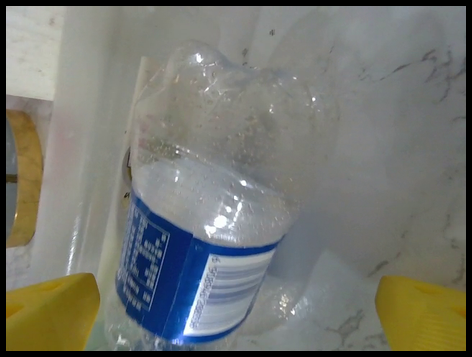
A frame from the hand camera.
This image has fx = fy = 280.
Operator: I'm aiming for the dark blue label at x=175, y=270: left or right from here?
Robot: left
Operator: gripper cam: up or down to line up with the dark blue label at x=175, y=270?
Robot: up
